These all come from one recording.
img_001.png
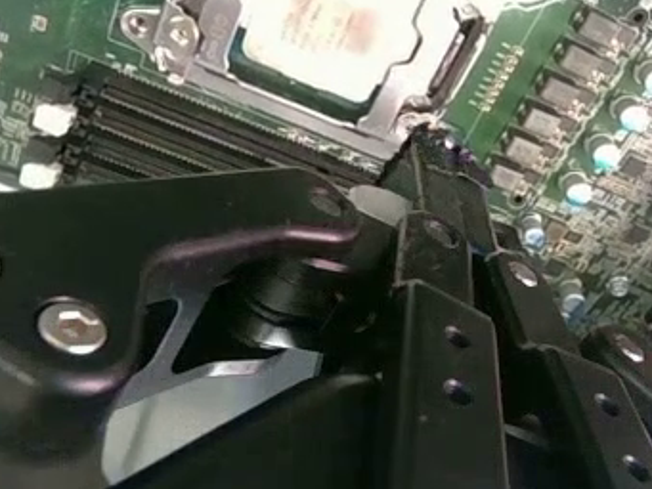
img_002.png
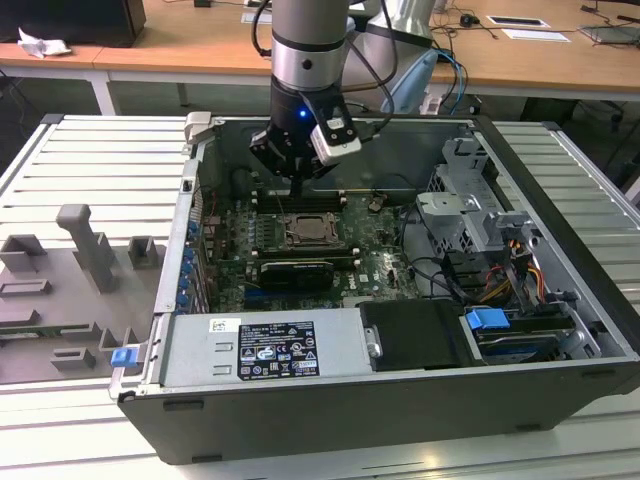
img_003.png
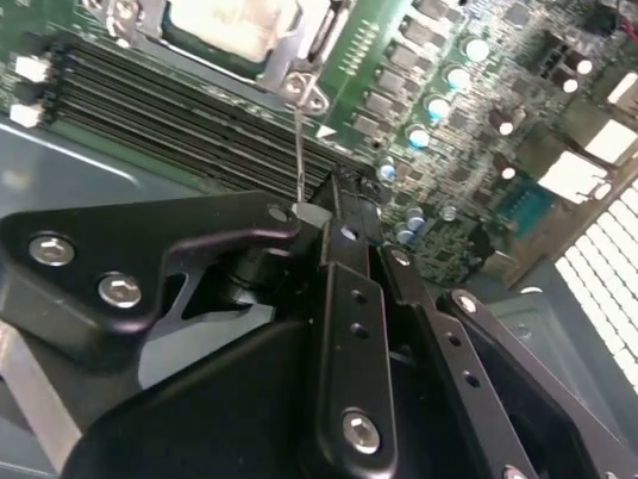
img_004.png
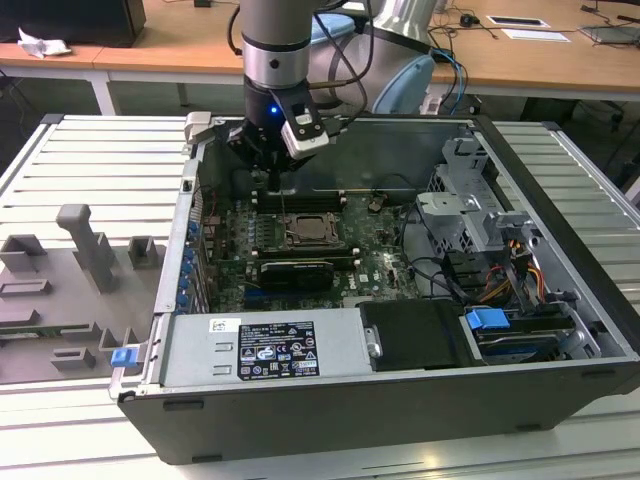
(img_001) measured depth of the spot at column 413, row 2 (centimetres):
19.8
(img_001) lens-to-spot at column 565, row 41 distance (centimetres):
20.7
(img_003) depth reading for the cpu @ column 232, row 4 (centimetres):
16.8
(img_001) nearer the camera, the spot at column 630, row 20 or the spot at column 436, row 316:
spot at column 436, row 316
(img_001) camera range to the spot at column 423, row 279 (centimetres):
10.5
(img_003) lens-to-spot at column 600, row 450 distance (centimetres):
8.5
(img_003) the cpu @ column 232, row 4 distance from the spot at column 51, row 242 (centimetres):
13.1
